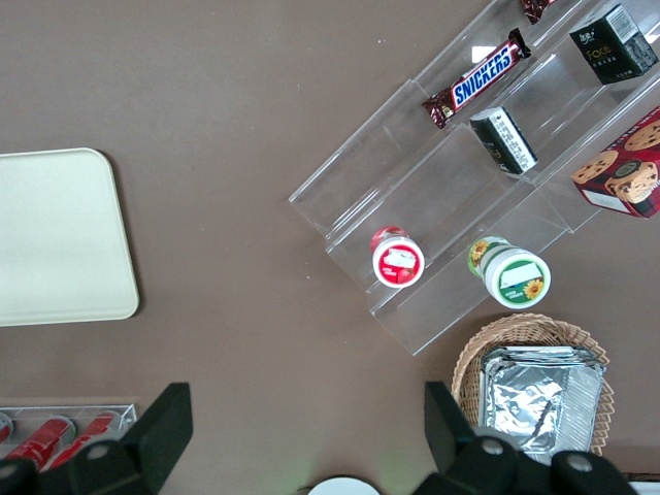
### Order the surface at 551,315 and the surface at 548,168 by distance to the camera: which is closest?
the surface at 548,168

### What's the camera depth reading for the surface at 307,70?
roughly 54.8 cm

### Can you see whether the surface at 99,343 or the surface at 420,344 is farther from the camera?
the surface at 99,343

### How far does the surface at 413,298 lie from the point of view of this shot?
roughly 57.8 cm

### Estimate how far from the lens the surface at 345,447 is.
roughly 68.9 cm

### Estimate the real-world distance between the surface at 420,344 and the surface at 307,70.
roughly 39.1 cm

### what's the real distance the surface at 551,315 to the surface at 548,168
roughly 24.5 cm

